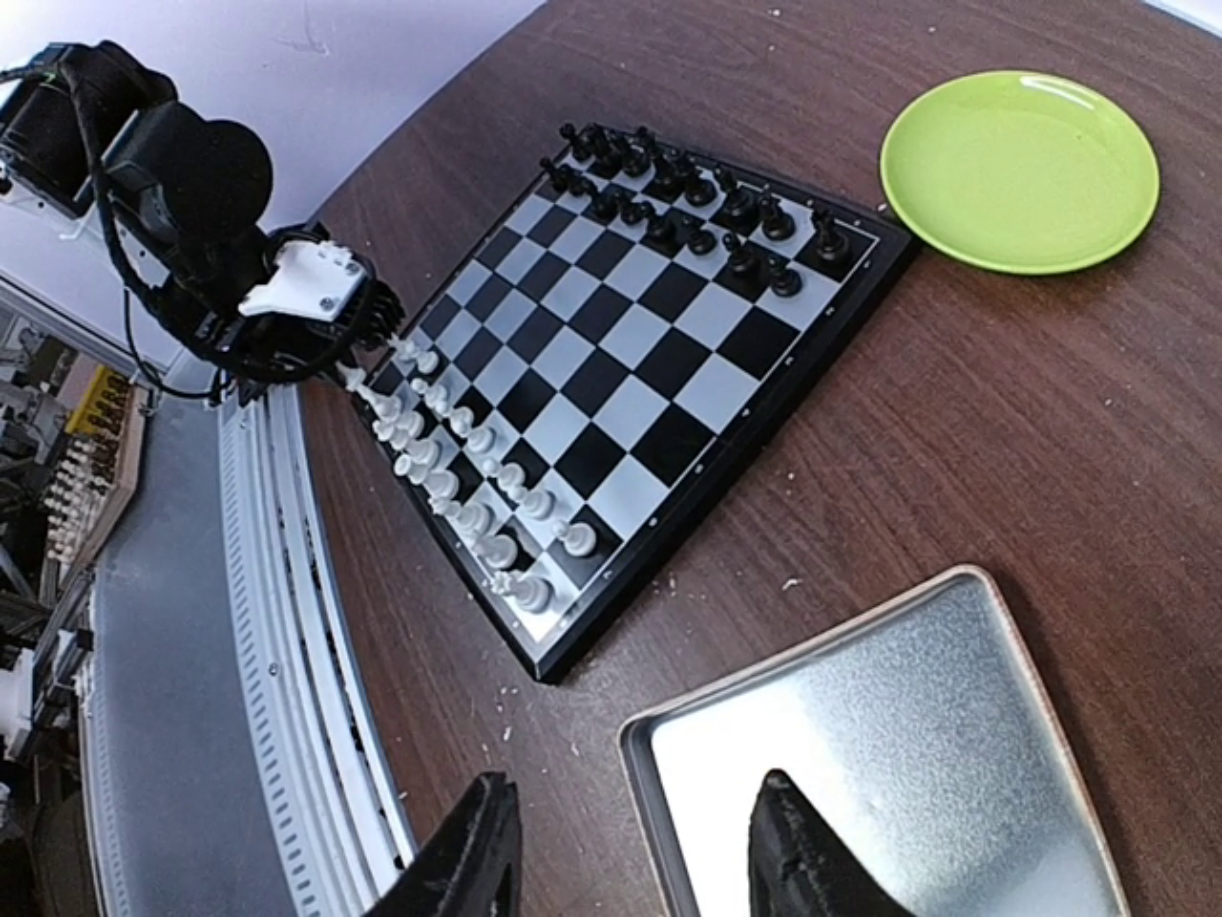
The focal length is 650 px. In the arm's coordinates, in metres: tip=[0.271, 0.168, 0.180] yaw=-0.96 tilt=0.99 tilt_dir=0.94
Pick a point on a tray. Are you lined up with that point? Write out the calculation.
Tray: pixel (909, 721)
Where the gripper would land if lowered straight down: (824, 773)
Error right in the image ≈ 0.036 m
Error up in the image ≈ 0.016 m
Image right, in the arm's axes = (cos(yaw), sin(yaw)) = (cos(-0.96), sin(-0.96)) = (0.574, -0.819)
Image up, in the arm's axes = (-sin(yaw), cos(yaw)) = (0.819, 0.574)
Move = error right * image right + error up * image up = 0.036 * (0.574, -0.819) + 0.016 * (0.819, 0.574) = (0.034, -0.020) m
Goal = tip + move = (0.271, 0.168) + (0.034, -0.020) = (0.305, 0.148) m
Distance to move = sqrt(0.034^2 + (-0.020)^2) = 0.039 m
Lined up (within 0.02 m)? 0.039 >= 0.02, so no
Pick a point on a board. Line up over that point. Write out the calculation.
Board: pixel (634, 367)
Where the gripper would land if lowered straight down: (824, 773)
Error right in the image ≈ -0.068 m
Error up in the image ≈ 0.200 m
Image right, in the arm's axes = (cos(yaw), sin(yaw)) = (cos(-0.96), sin(-0.96)) = (0.574, -0.819)
Image up, in the arm's axes = (-sin(yaw), cos(yaw)) = (0.819, 0.574)
Move = error right * image right + error up * image up = -0.068 * (0.574, -0.819) + 0.200 * (0.819, 0.574) = (0.125, 0.170) m
Goal = tip + move = (0.271, 0.168) + (0.125, 0.170) = (0.396, 0.338) m
Distance to move = sqrt(0.125^2 + 0.170^2) = 0.211 m
Already lined up (within 0.02 m)? 0.211 >= 0.02, so no
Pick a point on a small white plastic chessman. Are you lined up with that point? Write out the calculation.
Small white plastic chessman: pixel (527, 591)
Where the gripper would land if lowered straight down: (824, 773)
Error right in the image ≈ -0.125 m
Error up in the image ≈ 0.090 m
Image right, in the arm's axes = (cos(yaw), sin(yaw)) = (cos(-0.96), sin(-0.96)) = (0.574, -0.819)
Image up, in the arm's axes = (-sin(yaw), cos(yaw)) = (0.819, 0.574)
Move = error right * image right + error up * image up = -0.125 * (0.574, -0.819) + 0.090 * (0.819, 0.574) = (0.002, 0.154) m
Goal = tip + move = (0.271, 0.168) + (0.002, 0.154) = (0.273, 0.322) m
Distance to move = sqrt(0.002^2 + 0.154^2) = 0.154 m
Lined up (within 0.02 m)? 0.154 >= 0.02, so no
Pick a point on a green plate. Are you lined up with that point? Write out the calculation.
Green plate: pixel (1016, 170)
Where the gripper would land if lowered straight down: (824, 773)
Error right in the image ≈ 0.156 m
Error up in the image ≈ 0.261 m
Image right, in the arm's axes = (cos(yaw), sin(yaw)) = (cos(-0.96), sin(-0.96)) = (0.574, -0.819)
Image up, in the arm's axes = (-sin(yaw), cos(yaw)) = (0.819, 0.574)
Move = error right * image right + error up * image up = 0.156 * (0.574, -0.819) + 0.261 * (0.819, 0.574) = (0.303, 0.022) m
Goal = tip + move = (0.271, 0.168) + (0.303, 0.022) = (0.574, 0.190) m
Distance to move = sqrt(0.303^2 + 0.022^2) = 0.304 m
Lined up (within 0.02 m)? 0.304 >= 0.02, so no
